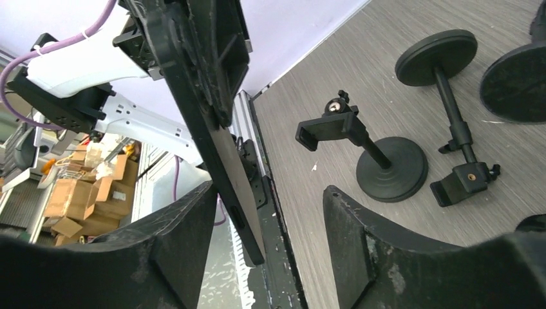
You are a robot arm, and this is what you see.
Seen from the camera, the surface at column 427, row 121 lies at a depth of 0.452 meters.
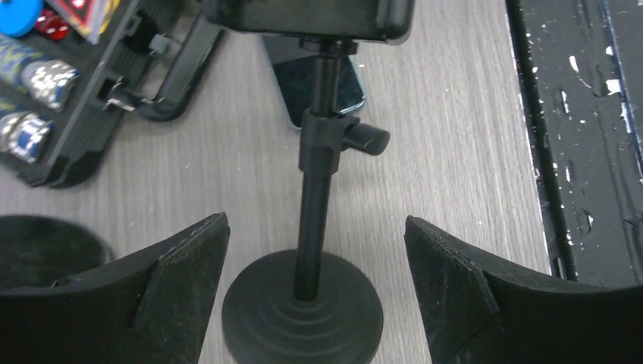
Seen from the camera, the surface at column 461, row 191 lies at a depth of 0.273 meters.
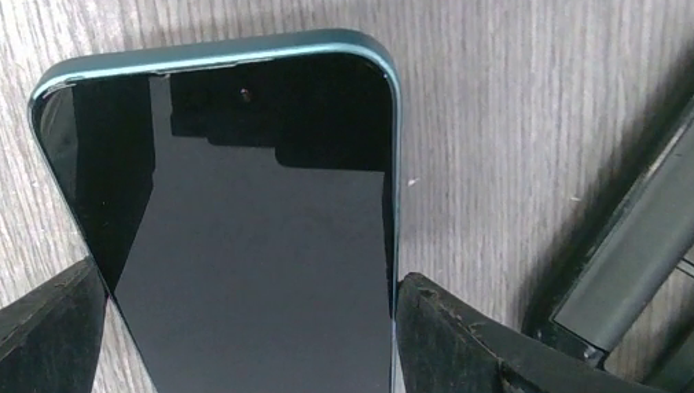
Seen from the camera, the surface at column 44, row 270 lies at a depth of 0.169 meters.
